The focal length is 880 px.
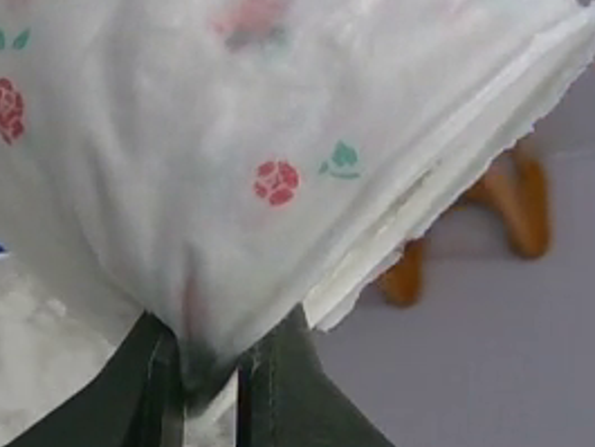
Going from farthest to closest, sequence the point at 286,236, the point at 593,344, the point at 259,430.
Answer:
the point at 593,344, the point at 286,236, the point at 259,430

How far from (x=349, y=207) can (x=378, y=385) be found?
0.82 m

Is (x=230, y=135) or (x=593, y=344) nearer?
(x=230, y=135)

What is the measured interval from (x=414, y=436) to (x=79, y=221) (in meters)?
0.79

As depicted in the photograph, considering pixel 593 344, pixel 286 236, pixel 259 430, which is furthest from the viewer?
pixel 593 344

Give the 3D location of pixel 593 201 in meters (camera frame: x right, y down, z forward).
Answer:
(0.298, -0.023, 0.900)

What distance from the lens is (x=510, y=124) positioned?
0.13 meters

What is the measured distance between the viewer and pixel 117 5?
0.12 metres

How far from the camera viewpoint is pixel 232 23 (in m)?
0.12

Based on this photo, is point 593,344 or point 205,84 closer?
point 205,84

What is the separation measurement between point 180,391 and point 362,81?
0.05 meters

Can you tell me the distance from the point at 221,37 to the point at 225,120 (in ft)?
0.04

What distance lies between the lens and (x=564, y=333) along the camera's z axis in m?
0.85

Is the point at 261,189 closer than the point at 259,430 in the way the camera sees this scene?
No

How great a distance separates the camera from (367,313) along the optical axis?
0.96m

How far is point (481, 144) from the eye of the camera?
0.422 feet

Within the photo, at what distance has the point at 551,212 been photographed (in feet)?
3.00

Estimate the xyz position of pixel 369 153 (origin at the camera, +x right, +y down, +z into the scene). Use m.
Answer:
(0.009, -0.009, 0.116)

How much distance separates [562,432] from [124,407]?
0.79 metres

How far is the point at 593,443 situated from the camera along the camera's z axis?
2.628ft

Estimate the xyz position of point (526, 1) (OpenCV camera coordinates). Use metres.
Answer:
(0.033, -0.032, 0.129)

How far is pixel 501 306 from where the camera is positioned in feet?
2.94

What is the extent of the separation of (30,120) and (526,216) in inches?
32.09
